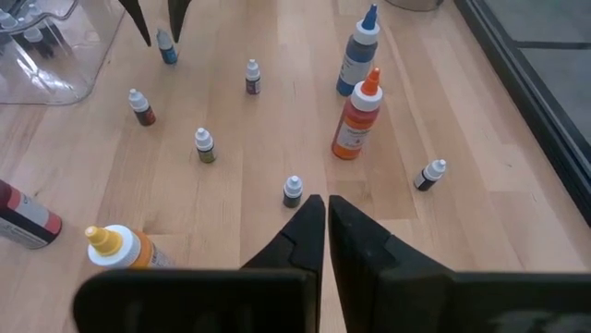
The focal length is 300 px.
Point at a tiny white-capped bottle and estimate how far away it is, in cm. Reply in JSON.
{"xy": [253, 72], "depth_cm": 37.0}
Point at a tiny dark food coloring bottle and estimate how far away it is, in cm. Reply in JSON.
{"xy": [431, 174], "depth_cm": 31.4}
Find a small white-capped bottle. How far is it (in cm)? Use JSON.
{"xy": [204, 139], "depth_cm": 30.7}
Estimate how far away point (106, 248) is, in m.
0.179
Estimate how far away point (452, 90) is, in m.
0.431
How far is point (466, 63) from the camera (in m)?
0.465
